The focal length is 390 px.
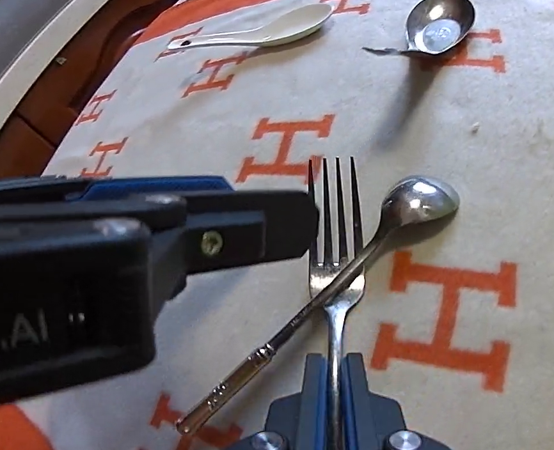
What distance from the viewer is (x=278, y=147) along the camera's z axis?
0.649ft

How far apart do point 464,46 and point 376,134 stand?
79 mm

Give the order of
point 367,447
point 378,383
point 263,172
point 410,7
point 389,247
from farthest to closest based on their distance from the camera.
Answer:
point 410,7 → point 263,172 → point 389,247 → point 378,383 → point 367,447

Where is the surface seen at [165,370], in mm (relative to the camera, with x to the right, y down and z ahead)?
(-51, 62, 159)

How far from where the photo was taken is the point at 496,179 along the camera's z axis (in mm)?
134

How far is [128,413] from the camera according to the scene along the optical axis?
15.7 cm

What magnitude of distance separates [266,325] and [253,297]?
1.4 cm

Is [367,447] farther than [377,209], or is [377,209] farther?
[377,209]

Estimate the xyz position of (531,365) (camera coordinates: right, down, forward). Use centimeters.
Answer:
(7.8, 4.2, 9.6)

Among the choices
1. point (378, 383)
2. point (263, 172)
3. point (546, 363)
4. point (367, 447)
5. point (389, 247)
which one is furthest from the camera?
point (263, 172)

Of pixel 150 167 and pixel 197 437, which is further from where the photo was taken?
pixel 150 167

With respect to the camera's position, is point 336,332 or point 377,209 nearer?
point 336,332

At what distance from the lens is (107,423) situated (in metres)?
0.159

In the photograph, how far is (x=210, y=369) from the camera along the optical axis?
0.489 feet

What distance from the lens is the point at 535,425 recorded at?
0.086 meters

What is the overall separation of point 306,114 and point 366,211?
0.074 m

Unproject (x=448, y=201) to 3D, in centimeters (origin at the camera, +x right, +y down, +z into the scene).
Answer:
(6.2, -1.0, 13.4)

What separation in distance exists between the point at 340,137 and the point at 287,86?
0.064m

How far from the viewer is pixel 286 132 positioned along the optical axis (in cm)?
20.1

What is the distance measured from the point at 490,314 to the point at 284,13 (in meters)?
0.276

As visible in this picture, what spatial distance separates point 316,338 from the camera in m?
0.136

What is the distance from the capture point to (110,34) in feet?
1.618

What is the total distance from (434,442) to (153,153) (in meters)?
0.239
